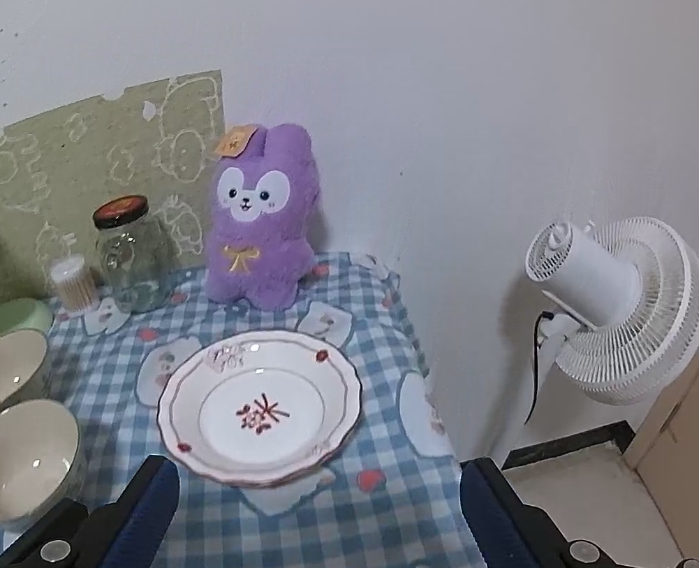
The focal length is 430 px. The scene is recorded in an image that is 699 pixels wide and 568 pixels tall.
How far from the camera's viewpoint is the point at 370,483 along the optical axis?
0.31 metres

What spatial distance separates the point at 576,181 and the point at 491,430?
61.1cm

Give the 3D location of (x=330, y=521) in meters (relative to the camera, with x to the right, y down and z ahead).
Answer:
(-0.012, 0.173, 0.281)

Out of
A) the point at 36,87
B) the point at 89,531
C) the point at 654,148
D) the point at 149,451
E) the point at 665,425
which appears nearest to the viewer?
the point at 89,531

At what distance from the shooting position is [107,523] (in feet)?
0.23

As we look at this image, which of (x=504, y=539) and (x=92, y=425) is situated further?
(x=92, y=425)

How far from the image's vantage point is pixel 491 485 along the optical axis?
0.09m

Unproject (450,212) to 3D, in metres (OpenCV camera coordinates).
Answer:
(0.153, -0.111, 0.636)

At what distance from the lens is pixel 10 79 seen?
392mm

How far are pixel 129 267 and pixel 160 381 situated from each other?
0.16 meters

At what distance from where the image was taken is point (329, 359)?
0.39 metres

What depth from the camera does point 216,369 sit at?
15.61 inches

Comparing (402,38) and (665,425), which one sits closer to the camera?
(402,38)

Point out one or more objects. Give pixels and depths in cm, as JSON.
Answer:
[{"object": "red flower", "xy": [261, 406], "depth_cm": 37.4}]

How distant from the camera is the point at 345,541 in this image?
0.27 meters

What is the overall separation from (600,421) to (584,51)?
1.01 m

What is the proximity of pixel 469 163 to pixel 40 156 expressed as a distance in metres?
0.60

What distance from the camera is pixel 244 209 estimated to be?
18.69 inches
